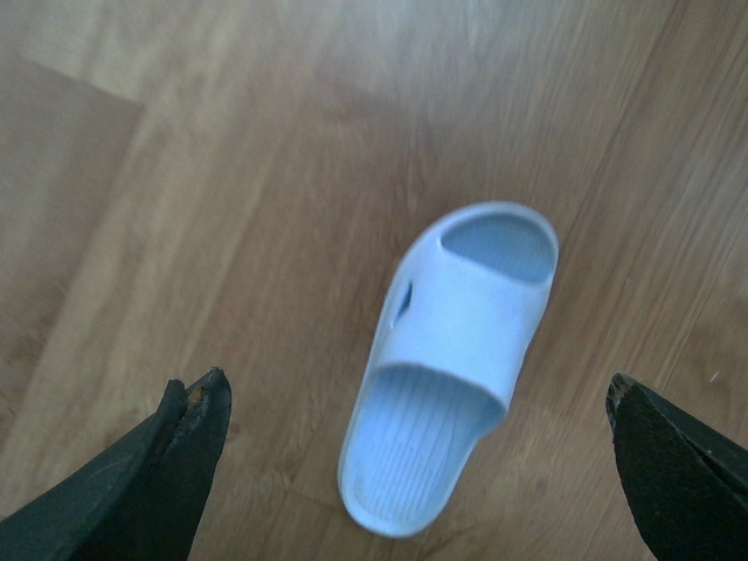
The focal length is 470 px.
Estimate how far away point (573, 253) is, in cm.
33.2
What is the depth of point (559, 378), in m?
0.336
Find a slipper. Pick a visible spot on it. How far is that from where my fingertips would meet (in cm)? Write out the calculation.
Where the fingertips would meet: at (414, 385), depth ≈ 10.2 cm
Slipper: at (465, 300), depth ≈ 29.3 cm
Ahead = object depth - fingertip depth = 29.3 - 10.2 = 19.1 cm
Right of the fingertips ≈ 4.9 cm
Down from the fingertips ≈ -1.3 cm
Distance = √(ahead² + right² + down²) = √(19.1² + 4.9² + (-1.3)²) = 19.8 cm
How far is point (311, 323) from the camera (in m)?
0.335
